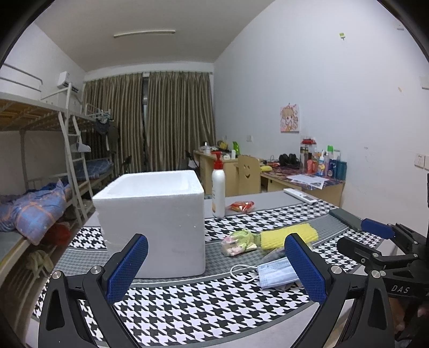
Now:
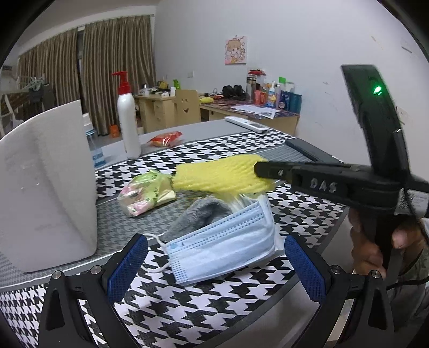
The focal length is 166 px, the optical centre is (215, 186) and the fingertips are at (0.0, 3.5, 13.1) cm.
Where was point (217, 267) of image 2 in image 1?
[284, 279]
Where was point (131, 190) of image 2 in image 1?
[231, 240]
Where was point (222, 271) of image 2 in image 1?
[286, 282]
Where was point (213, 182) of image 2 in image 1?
[281, 241]
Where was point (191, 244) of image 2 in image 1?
[272, 266]
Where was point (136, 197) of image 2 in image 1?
[234, 245]
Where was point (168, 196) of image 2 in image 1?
[252, 247]
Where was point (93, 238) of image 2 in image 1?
[204, 264]
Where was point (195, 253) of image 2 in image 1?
[273, 271]
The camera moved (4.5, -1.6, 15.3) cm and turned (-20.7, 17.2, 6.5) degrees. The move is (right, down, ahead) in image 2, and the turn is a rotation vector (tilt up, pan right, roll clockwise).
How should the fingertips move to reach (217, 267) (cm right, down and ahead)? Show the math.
Match in image 1: (284, 279)
Lens distortion: too large to triangulate
Depth ≈ 12.4 cm
Right of the camera ≈ 0.2 cm
Down from the camera ≈ 6.7 cm
From the fingertips = (right, down, depth) − fingertips = (0.2, 6.7, 12.4) − (0.0, 3.5, 13.1) = (0.2, 3.2, -0.7) cm
Between the fingers? no
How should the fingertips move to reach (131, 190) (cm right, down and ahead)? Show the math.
Match in image 1: (231, 240)
Lens distortion: too large to triangulate
Depth ≈ 19.9 cm
Right of the camera ≈ -11.1 cm
Down from the camera ≈ 0.6 cm
From the fingertips = (right, down, depth) − fingertips = (-11.1, 0.6, 19.9) − (0.0, 3.5, 13.1) = (-11.1, -2.9, 6.8) cm
Between the fingers? no
